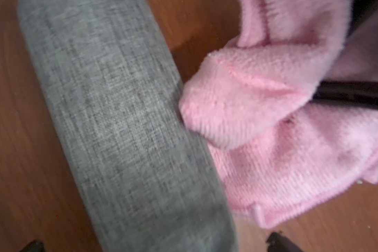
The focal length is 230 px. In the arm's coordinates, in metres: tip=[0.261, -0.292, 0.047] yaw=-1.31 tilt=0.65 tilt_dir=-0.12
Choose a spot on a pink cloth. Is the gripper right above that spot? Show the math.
Pink cloth: pixel (283, 122)
Spot straight below the gripper: (161, 243)
Error right in the image ≈ 0.054 m
Error up in the image ≈ 0.047 m
Image right, in the arm's axes = (cos(yaw), sin(yaw)) = (cos(-1.31), sin(-1.31)) = (0.258, -0.966)
Image up, in the arm's axes = (-sin(yaw), cos(yaw)) = (0.966, 0.258)
Move = error right × image right + error up × image up = 0.054 × (0.258, -0.966) + 0.047 × (0.966, 0.258) = (0.059, -0.040) m
Target = tip + move = (0.261, -0.292) + (0.059, -0.040) = (0.320, -0.332) m
Length of the move = √(0.059² + (-0.040)²) = 0.071 m
Lined up (within 0.02 m)? 0.071 ≥ 0.02, so no
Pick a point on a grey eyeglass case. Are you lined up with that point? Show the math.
Grey eyeglass case: pixel (121, 115)
Spot straight below the gripper: (161, 243)
Error right in the image ≈ -0.018 m
Error up in the image ≈ 0.048 m
Image right, in the arm's axes = (cos(yaw), sin(yaw)) = (cos(-1.31), sin(-1.31)) = (0.258, -0.966)
Image up, in the arm's axes = (-sin(yaw), cos(yaw)) = (0.966, 0.258)
Move = error right × image right + error up × image up = -0.018 × (0.258, -0.966) + 0.048 × (0.966, 0.258) = (0.042, 0.030) m
Target = tip + move = (0.261, -0.292) + (0.042, 0.030) = (0.303, -0.262) m
Length of the move = √(0.042² + 0.030²) = 0.052 m
Lined up (within 0.02 m)? 0.052 ≥ 0.02, so no
